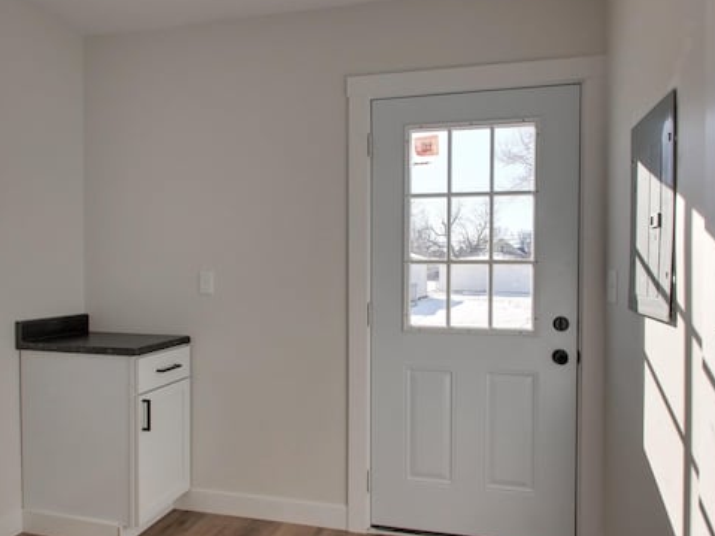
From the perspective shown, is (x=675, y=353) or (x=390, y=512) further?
(x=390, y=512)

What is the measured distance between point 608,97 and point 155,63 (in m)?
2.31

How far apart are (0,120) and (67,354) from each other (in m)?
1.14

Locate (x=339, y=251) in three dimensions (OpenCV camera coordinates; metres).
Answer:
(-0.09, -0.08, 2.45)

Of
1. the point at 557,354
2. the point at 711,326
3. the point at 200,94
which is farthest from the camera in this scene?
the point at 200,94

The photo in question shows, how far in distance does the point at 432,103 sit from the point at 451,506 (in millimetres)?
1915

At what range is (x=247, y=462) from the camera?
258cm

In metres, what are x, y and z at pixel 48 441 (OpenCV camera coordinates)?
(-1.47, 0.83, 2.41)

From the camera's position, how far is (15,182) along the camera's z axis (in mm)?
2454

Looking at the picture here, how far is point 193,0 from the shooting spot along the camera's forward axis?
2.44m

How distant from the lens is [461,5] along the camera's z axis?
2286 millimetres

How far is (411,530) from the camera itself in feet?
7.73

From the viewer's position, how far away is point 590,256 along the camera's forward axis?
84.0 inches

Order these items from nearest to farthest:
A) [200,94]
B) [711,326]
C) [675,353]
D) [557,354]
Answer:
1. [711,326]
2. [675,353]
3. [557,354]
4. [200,94]

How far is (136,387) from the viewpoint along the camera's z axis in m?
2.28

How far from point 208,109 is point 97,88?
70cm

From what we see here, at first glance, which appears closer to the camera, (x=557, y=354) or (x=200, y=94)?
(x=557, y=354)

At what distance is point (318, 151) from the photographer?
248cm

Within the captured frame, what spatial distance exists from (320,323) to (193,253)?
0.81 meters

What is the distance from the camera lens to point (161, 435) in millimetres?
2437

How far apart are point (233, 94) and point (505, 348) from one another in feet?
6.17

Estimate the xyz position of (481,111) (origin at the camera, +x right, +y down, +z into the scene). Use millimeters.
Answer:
(578, -728, 2264)
